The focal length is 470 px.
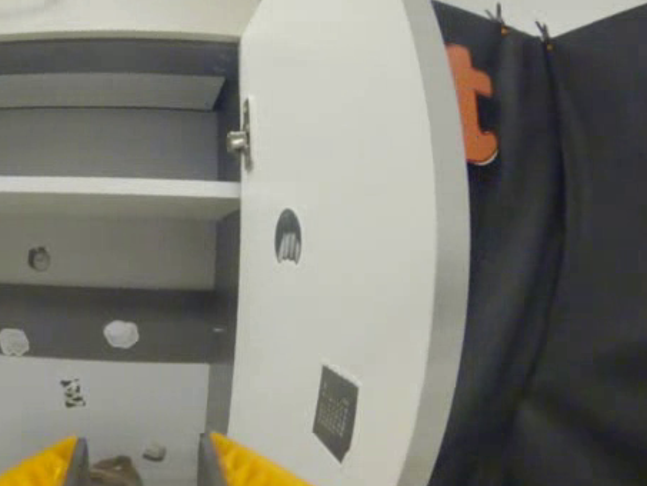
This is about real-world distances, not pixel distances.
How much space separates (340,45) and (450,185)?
0.312 feet

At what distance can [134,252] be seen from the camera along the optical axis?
0.594 m

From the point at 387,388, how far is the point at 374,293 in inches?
1.51

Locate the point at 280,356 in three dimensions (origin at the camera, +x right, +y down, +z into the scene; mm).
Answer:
(-22, 73, 257)

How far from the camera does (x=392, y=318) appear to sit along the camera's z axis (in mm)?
157

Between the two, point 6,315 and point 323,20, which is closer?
point 323,20

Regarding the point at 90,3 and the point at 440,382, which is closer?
the point at 440,382

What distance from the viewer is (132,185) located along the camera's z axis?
0.349 m

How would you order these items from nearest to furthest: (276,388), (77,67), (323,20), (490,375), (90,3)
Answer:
(323,20) → (276,388) → (90,3) → (77,67) → (490,375)

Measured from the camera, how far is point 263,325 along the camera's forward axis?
0.291 metres

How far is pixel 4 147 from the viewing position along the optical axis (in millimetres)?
517

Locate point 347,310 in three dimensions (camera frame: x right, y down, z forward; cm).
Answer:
(1.1, 3.1, 18.6)

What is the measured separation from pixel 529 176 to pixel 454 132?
2.766 feet

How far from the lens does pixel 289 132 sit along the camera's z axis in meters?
0.257

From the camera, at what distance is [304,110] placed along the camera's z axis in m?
0.235

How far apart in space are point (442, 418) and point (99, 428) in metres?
0.602

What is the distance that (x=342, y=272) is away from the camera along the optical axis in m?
0.195

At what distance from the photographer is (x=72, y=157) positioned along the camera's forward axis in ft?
1.821

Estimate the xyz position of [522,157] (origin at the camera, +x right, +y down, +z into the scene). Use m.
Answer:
(0.426, -0.187, 0.877)

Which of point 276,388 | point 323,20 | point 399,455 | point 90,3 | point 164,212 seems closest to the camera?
point 399,455

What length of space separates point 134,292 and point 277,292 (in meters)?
0.398

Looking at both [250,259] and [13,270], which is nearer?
[250,259]

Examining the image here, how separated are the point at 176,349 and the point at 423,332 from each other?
1.785 feet
